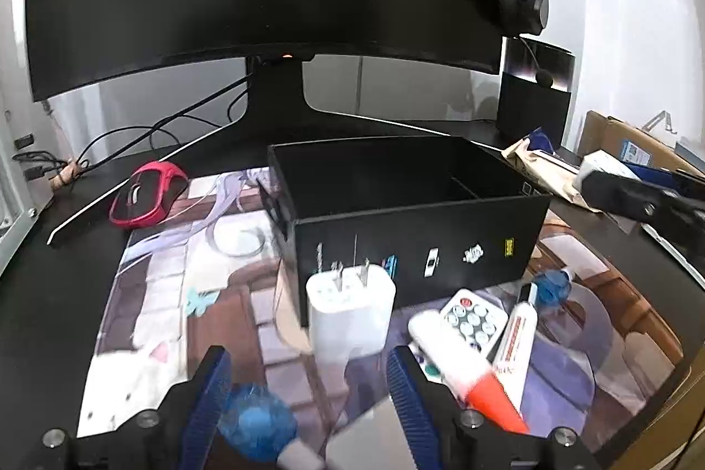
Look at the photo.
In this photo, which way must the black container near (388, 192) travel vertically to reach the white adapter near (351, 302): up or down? down
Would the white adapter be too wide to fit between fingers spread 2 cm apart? Yes.
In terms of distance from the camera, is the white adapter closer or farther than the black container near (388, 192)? closer
